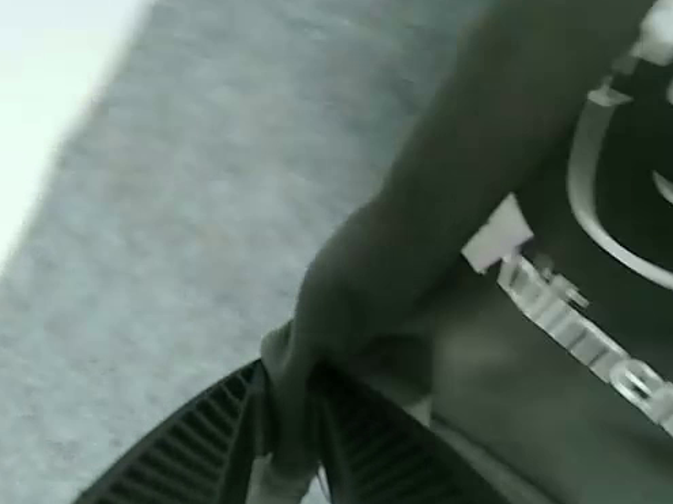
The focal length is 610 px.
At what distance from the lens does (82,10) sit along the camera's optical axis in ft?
1.037

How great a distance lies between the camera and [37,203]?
334 mm

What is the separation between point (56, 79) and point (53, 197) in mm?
62

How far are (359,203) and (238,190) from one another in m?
0.060

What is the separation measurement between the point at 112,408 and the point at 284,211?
0.144 metres

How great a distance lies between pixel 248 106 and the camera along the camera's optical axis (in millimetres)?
275

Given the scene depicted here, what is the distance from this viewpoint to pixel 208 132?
0.934ft

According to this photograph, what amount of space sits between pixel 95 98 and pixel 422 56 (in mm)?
172

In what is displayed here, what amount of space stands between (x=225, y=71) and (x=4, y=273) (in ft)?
0.591

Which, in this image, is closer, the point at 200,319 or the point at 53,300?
the point at 200,319

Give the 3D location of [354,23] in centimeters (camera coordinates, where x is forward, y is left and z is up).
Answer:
(25.2, -0.7, 9.3)

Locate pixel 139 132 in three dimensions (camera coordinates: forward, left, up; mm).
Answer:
(302, 97, 59)

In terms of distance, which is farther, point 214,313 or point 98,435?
point 98,435

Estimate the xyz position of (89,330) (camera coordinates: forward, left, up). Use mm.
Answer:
(320, 130, -41)

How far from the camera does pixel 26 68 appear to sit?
0.332 metres

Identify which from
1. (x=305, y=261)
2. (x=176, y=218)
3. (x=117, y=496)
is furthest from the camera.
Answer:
(x=176, y=218)

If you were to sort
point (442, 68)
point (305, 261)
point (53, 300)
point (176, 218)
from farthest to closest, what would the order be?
point (53, 300) → point (176, 218) → point (305, 261) → point (442, 68)

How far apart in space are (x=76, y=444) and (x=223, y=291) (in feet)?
0.427

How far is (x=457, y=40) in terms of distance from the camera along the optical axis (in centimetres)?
23.4

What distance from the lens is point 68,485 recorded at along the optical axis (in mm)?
330

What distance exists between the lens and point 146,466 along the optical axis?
9.5 centimetres

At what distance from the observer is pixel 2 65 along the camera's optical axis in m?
0.341
